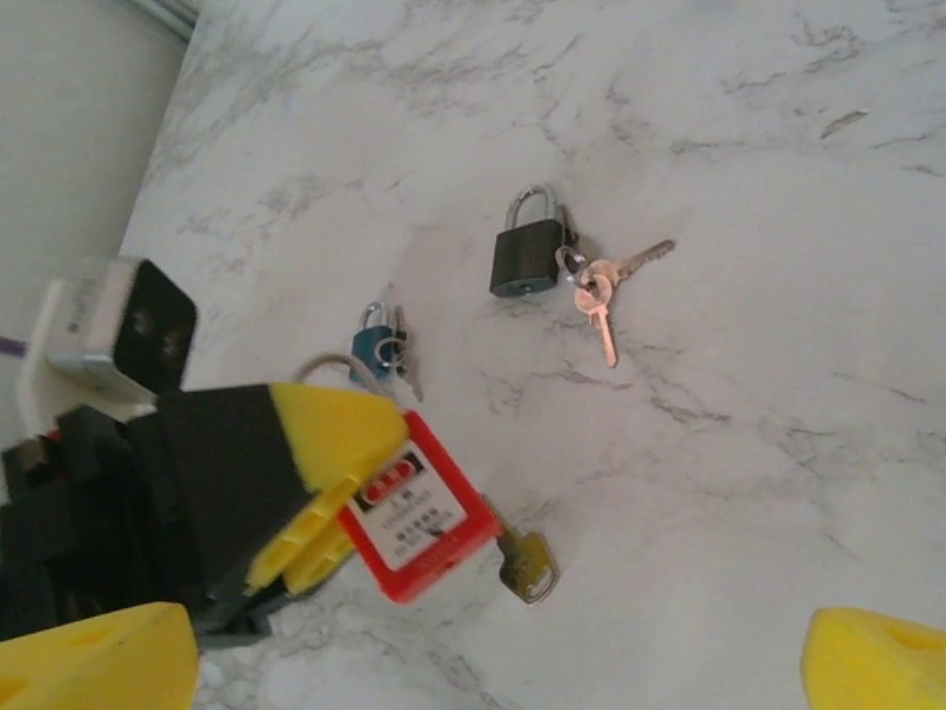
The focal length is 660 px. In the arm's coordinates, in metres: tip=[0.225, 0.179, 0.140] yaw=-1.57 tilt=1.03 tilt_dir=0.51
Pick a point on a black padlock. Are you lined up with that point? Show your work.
Black padlock: at (528, 257)
Going straight down, the gripper lands at: (784, 661)
Offset right in the image ~ -0.073 m
Offset up in the image ~ 0.157 m
Image right, in the arm's axes = (cos(yaw), sin(yaw)) = (cos(-1.57), sin(-1.57)) = (0.001, -1.000)
Image up, in the arm's axes = (-sin(yaw), cos(yaw)) = (1.000, 0.001)
Move = offset right * image right + offset up * image up = -0.073 * (0.001, -1.000) + 0.157 * (1.000, 0.001) = (0.157, 0.073) m
New position = tip + move = (0.225, 0.179) + (0.157, 0.073) = (0.382, 0.252) m
Distance to move = sqrt(0.157**2 + 0.073**2) = 0.173 m
Lined up (within 0.02 m)? 0.173 >= 0.02, so no
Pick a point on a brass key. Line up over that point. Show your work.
Brass key: at (527, 565)
Going straight down, the gripper lands at: (784, 661)
Offset right in the image ~ -0.087 m
Offset up in the image ~ 0.034 m
Image right, in the arm's axes = (cos(yaw), sin(yaw)) = (cos(-1.57), sin(-1.57)) = (0.001, -1.000)
Image up, in the arm's axes = (-sin(yaw), cos(yaw)) = (1.000, 0.001)
Move = offset right * image right + offset up * image up = -0.087 * (0.001, -1.000) + 0.034 * (1.000, 0.001) = (0.034, 0.087) m
New position = tip + move = (0.225, 0.179) + (0.034, 0.087) = (0.259, 0.266) m
Distance to move = sqrt(0.034**2 + 0.087**2) = 0.093 m
Lined up to begin with (within 0.02 m)? 0.093 >= 0.02, so no
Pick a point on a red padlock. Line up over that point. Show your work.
Red padlock: at (408, 519)
Going straight down, the gripper lands at: (784, 661)
Offset right in the image ~ -0.079 m
Offset up in the image ~ 0.038 m
Image right, in the arm's axes = (cos(yaw), sin(yaw)) = (cos(-1.57), sin(-1.57)) = (0.001, -1.000)
Image up, in the arm's axes = (-sin(yaw), cos(yaw)) = (1.000, 0.001)
Move = offset right * image right + offset up * image up = -0.079 * (0.001, -1.000) + 0.038 * (1.000, 0.001) = (0.038, 0.079) m
New position = tip + move = (0.225, 0.179) + (0.038, 0.079) = (0.263, 0.258) m
Distance to move = sqrt(0.038**2 + 0.079**2) = 0.088 m
Lined up to begin with (within 0.02 m)? 0.088 >= 0.02, so no
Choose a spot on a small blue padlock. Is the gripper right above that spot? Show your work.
Small blue padlock: at (373, 342)
Going straight down, the gripper lands at: (784, 661)
Offset right in the image ~ -0.171 m
Offset up in the image ~ 0.149 m
Image right, in the arm's axes = (cos(yaw), sin(yaw)) = (cos(-1.57), sin(-1.57)) = (0.001, -1.000)
Image up, in the arm's axes = (-sin(yaw), cos(yaw)) = (1.000, 0.001)
Move = offset right * image right + offset up * image up = -0.171 * (0.001, -1.000) + 0.149 * (1.000, 0.001) = (0.149, 0.171) m
New position = tip + move = (0.225, 0.179) + (0.149, 0.171) = (0.374, 0.350) m
Distance to move = sqrt(0.149**2 + 0.171**2) = 0.227 m
Lined up (within 0.02 m)? 0.227 >= 0.02, so no
